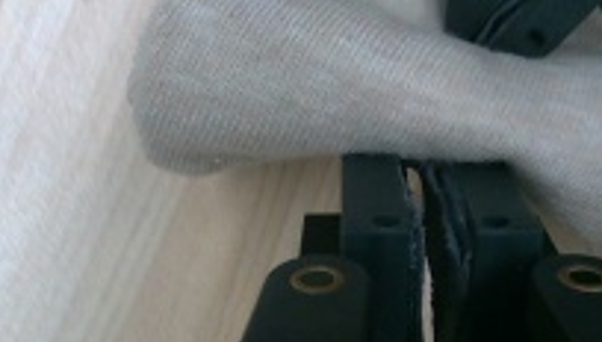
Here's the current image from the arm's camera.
Say the depth of the surface at 275,81. Give it in inches. Use a full sentence. From the viewpoint of this photo, the surface at 275,81 is 2.9 inches away.
Say the depth of the surface at 417,84. Give it in inches. Use a full sentence. From the viewpoint of this photo, the surface at 417,84 is 3.0 inches away.
Say the depth of the surface at 246,16. Give it in inches. Use a full sentence. From the viewpoint of this photo, the surface at 246,16 is 2.9 inches away.
Say the depth of the surface at 104,290. Give it in inches. Use a full sentence. From the viewpoint of this photo, the surface at 104,290 is 5.0 inches away.
Say the depth of the surface at 178,243. Give it in inches. Use a full sentence. From the viewpoint of this photo, the surface at 178,243 is 4.9 inches away.
Say the depth of the surface at 196,269. Give it in inches. Use a full sentence. From the viewpoint of this photo, the surface at 196,269 is 4.9 inches away.
From the camera, how far is the surface at 193,260? Give it in inches. Use a full sentence. The camera sees the surface at 193,260 at a depth of 4.9 inches.
In the actual world, the surface at 104,290 is how far from the surface at 246,16? Give it in inches. Use a full sentence. The surface at 104,290 and the surface at 246,16 are 2.9 inches apart.
